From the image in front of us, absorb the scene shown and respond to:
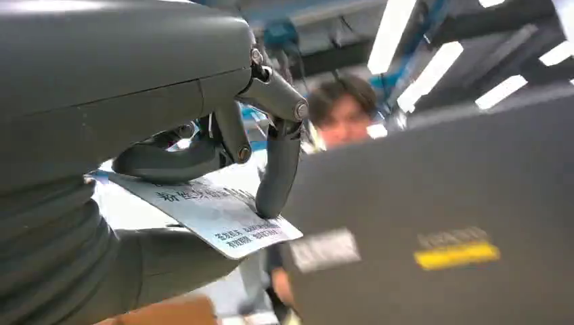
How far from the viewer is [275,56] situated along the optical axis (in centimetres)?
208.4

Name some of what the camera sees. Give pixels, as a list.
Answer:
- card (206, 212)

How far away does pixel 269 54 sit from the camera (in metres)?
2.076
